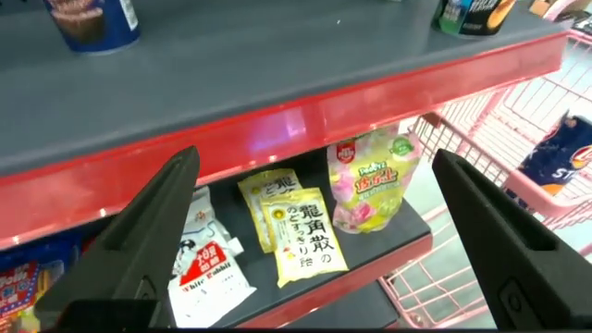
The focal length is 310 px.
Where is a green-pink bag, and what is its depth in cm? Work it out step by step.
Pixel: (376, 185)
Edge pixels: (330, 183), (412, 174)
Apparent size = √((412 − 330)² + (183 − 174)²) = 82 px
Real size ≈ 15.7 cm
Depth = focal length × real size / apparent size = 310 × 15.7 / 82 = 59.4 cm
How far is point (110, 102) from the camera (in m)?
0.23
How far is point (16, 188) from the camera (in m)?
0.18
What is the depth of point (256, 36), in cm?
30.1
